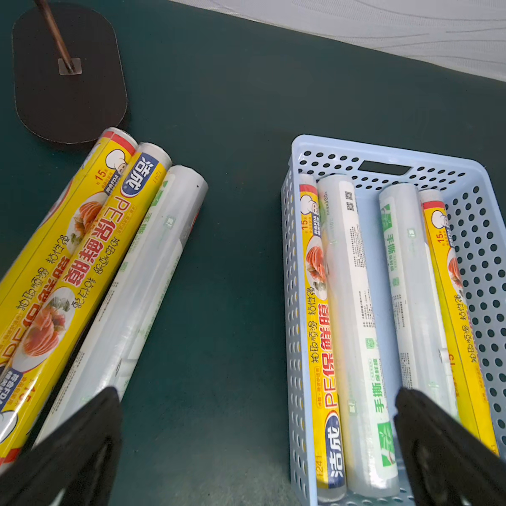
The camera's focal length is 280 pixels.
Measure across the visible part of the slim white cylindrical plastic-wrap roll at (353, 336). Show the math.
Physical size: about 4.4 cm
Endpoints: (332, 339), (376, 333)
Size in the image = sqrt((376 - 332)^2 + (339 - 333)^2) = 44 px
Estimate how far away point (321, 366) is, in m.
0.273
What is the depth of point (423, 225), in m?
0.351
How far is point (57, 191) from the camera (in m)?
0.318
